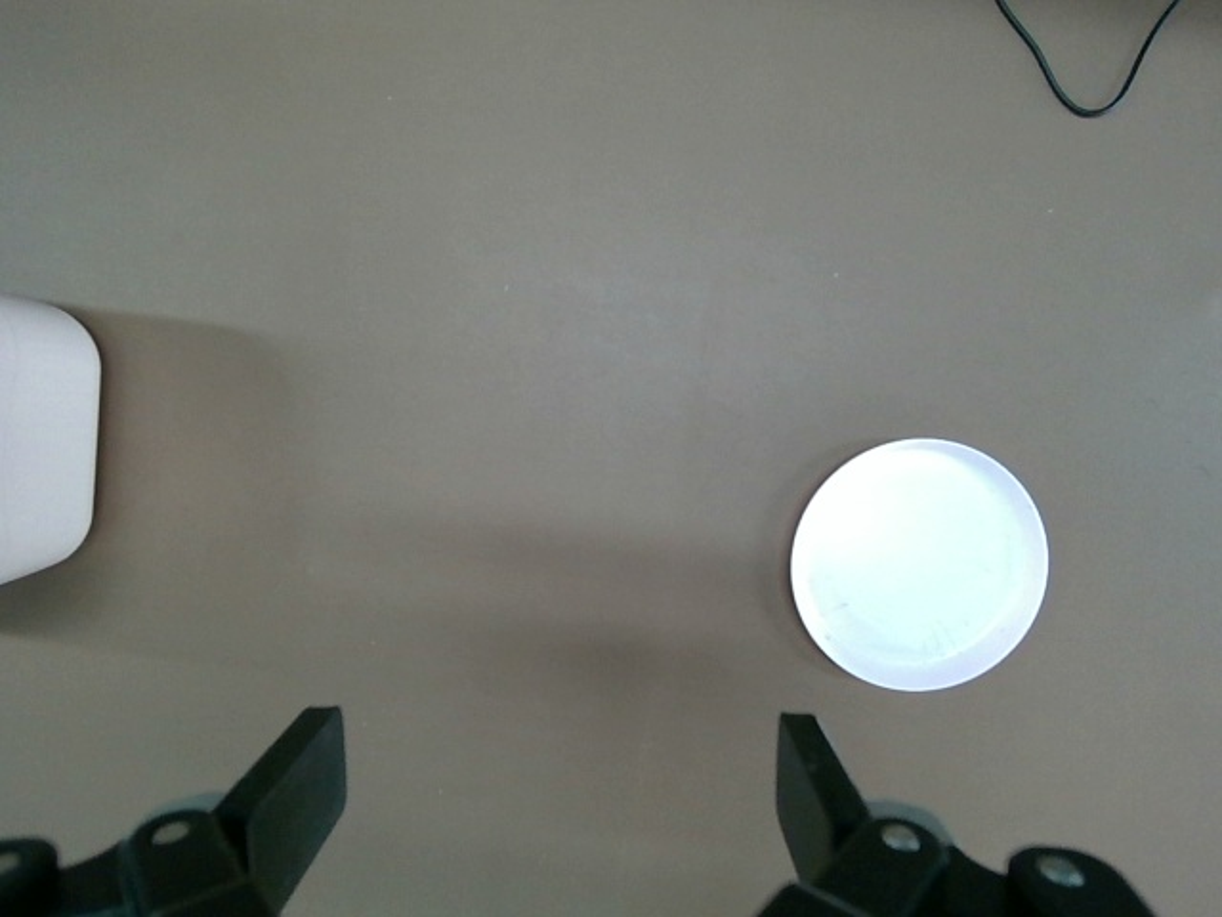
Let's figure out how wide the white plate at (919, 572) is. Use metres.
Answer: That'd be about 0.188 metres.
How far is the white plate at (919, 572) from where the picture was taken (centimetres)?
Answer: The white plate at (919, 572) sits about 54.7 centimetres away.
